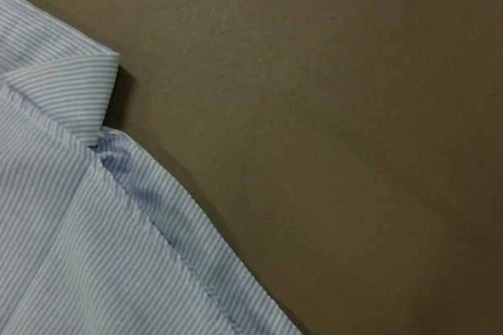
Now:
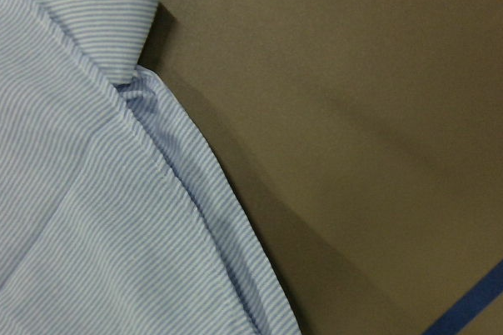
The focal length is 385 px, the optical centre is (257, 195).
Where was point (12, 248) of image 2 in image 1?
out of view
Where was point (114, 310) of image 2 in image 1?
out of view
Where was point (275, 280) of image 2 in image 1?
moved
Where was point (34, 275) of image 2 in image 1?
out of view
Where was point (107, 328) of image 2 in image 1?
out of view
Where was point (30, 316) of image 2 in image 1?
out of view
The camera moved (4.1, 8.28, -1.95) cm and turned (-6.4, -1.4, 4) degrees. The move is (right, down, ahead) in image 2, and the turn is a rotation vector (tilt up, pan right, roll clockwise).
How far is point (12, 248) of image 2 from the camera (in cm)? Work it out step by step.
Match in image 1: out of view, so can't triangulate
Estimated depth ≈ 20.1 cm
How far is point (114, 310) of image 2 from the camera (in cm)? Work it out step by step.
Match in image 1: out of view, so can't triangulate
Estimated depth ≈ 18.6 cm
